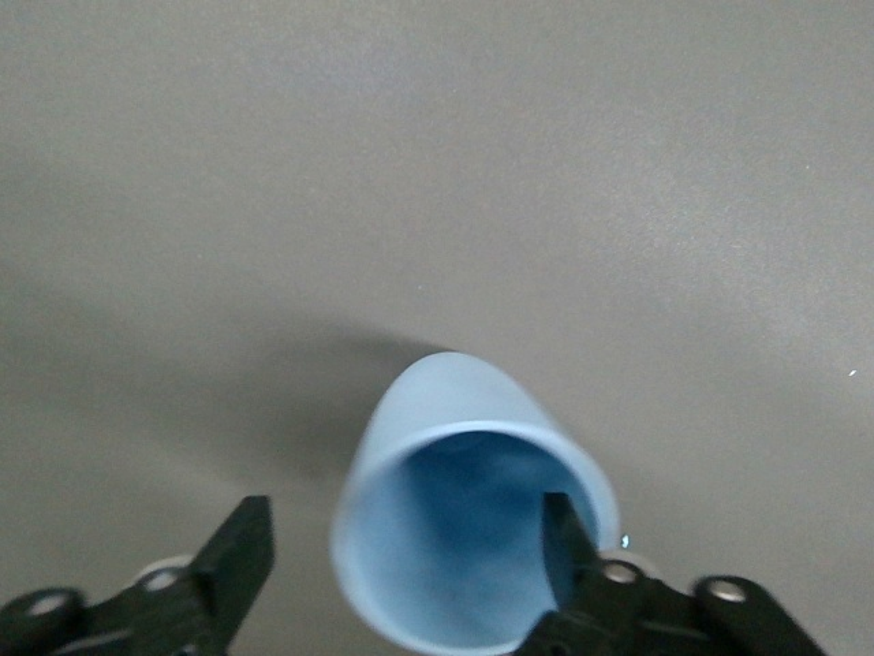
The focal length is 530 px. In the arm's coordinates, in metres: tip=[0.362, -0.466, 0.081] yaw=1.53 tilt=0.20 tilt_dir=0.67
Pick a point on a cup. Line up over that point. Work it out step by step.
Cup: at (466, 507)
Where the gripper would land: (400, 472)
Error right in the picture ≈ 0.026 m
Error up in the picture ≈ -0.016 m
Picture right, in the arm's axes = (cos(yaw), sin(yaw)) = (cos(1.53), sin(1.53)) = (0.041, 0.999)
Picture up, in the arm's axes = (-sin(yaw), cos(yaw)) = (-0.999, 0.041)
Move = error right * picture right + error up * picture up = 0.026 * (0.041, 0.999) + (-0.016) * (-0.999, 0.041) = (0.017, 0.025) m
New position = tip + move = (0.362, -0.466) + (0.017, 0.025) = (0.379, -0.441) m
Length of the move = sqrt(0.017^2 + 0.025^2) = 0.030 m
Already lined up (within 0.02 m)? 0.030 >= 0.02, so no
